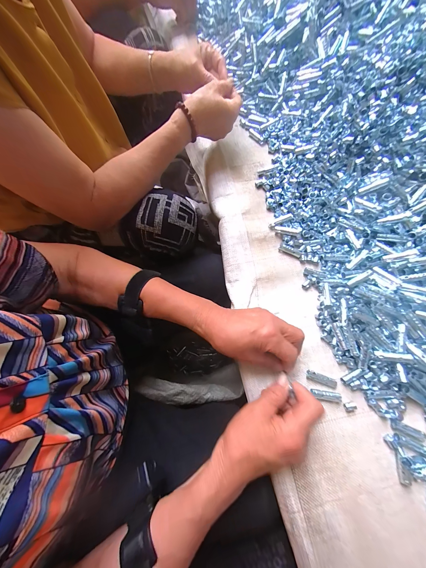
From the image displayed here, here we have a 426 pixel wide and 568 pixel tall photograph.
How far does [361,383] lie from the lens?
28.7 centimetres

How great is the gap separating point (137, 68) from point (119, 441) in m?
0.69

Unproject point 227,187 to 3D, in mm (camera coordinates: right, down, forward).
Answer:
(29, -187, 407)

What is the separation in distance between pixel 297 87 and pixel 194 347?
2.150ft

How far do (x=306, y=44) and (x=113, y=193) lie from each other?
0.46m

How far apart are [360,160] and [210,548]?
622mm

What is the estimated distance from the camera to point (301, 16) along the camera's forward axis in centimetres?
40.3

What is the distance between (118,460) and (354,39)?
2.638 ft

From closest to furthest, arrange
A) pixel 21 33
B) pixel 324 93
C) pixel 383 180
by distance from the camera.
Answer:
pixel 21 33, pixel 383 180, pixel 324 93

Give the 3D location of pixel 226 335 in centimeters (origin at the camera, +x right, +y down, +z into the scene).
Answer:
(1.7, 6.3, 25.6)

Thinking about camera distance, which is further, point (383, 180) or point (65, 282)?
point (383, 180)

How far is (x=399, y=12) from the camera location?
0.35 meters

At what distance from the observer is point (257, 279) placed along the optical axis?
34.6cm

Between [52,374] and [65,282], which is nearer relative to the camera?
[52,374]

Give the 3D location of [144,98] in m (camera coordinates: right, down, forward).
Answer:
(-0.162, -0.439, 0.492)

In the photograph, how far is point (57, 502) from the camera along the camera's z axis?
7.51 inches

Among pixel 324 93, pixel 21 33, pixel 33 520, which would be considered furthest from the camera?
pixel 324 93

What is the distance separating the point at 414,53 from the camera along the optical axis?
12.19 inches

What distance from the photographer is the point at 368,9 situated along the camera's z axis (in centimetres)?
37.5

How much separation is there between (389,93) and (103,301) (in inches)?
21.07

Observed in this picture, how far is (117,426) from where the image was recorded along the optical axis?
0.30 metres

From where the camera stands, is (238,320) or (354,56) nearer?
(238,320)

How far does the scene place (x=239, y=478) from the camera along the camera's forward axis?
0.21 m
